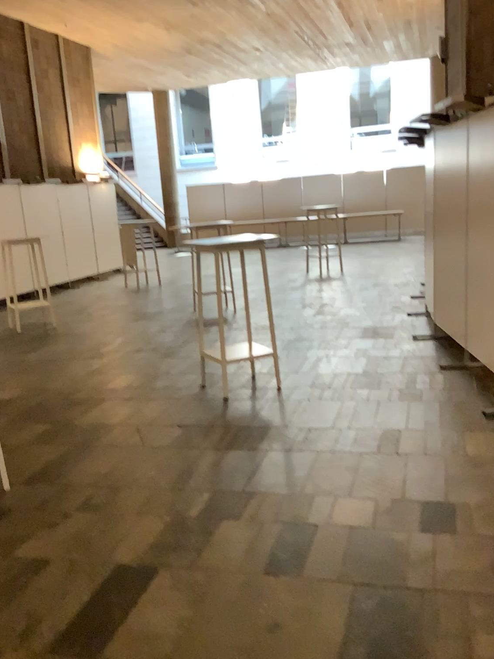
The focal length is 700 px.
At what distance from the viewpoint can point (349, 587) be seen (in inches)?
107

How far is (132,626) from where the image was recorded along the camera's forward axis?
8.32ft

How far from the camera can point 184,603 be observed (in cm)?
266

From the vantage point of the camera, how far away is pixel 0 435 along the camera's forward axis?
15.5ft

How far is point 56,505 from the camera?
367 cm

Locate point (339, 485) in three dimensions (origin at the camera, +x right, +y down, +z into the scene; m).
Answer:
(0.49, 0.82, 3.67)

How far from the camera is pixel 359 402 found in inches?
195

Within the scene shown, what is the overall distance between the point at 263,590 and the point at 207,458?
152 centimetres

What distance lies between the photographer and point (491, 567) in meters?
2.78

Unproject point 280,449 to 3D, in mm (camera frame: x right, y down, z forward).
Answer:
(203, 730, 4252)

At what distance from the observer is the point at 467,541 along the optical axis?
118 inches

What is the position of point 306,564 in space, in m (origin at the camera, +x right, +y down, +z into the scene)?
(0.25, 0.98, 2.90)

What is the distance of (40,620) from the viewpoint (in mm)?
2624

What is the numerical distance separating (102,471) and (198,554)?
4.03ft
